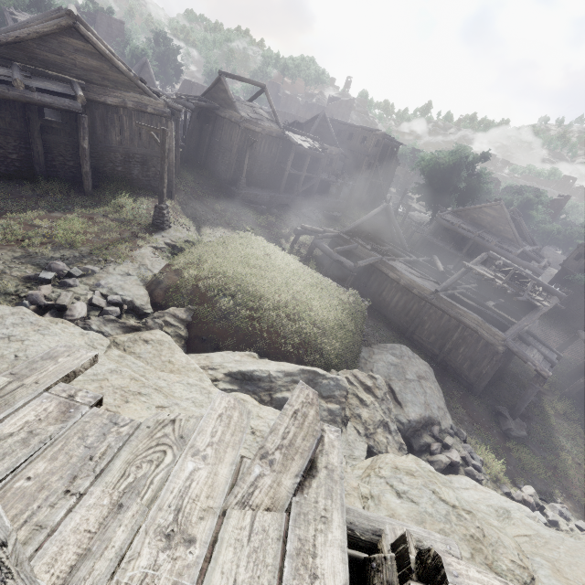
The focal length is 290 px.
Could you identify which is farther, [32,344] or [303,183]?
[303,183]

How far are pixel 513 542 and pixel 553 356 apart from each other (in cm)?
1556

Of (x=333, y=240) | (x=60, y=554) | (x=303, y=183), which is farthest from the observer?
(x=303, y=183)

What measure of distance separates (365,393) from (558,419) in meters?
15.8

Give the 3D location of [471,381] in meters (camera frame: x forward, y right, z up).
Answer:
(17.28, 10.56, -5.27)

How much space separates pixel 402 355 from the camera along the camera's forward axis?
1571 cm

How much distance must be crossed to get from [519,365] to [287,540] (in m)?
26.8

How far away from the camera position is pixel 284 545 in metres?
2.16

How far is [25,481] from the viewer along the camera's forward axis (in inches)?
82.4

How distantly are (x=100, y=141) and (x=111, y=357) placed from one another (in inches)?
619

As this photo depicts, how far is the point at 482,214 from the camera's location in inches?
1304

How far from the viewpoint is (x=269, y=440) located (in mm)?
2730

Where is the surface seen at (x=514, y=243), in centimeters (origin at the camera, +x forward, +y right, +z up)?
(3144, 2382, 526)

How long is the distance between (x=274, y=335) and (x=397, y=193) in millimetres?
79200

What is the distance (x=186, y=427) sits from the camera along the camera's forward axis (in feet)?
9.32

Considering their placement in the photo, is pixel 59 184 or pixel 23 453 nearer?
pixel 23 453

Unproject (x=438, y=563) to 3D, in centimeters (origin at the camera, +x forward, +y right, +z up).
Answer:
(202, 101, -187)

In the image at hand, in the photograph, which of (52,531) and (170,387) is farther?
(170,387)

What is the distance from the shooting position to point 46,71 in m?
14.7

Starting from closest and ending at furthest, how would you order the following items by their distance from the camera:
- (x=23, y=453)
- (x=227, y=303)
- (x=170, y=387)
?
(x=23, y=453), (x=170, y=387), (x=227, y=303)

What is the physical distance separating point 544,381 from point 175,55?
9605cm

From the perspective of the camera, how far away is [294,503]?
243 centimetres

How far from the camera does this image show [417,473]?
22.9 ft
